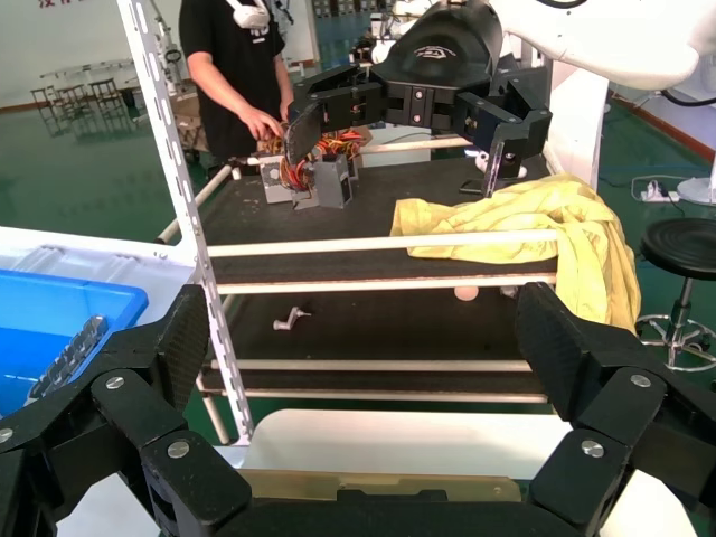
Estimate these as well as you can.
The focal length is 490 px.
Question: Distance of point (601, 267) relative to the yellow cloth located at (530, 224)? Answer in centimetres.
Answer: 16.9 cm

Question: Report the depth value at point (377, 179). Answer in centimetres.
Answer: 160.6 cm

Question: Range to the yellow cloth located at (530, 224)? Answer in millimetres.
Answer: 1086 mm

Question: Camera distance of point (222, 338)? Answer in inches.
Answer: 29.1 in

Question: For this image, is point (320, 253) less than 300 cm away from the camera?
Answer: Yes

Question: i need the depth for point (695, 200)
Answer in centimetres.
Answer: 284.1 cm

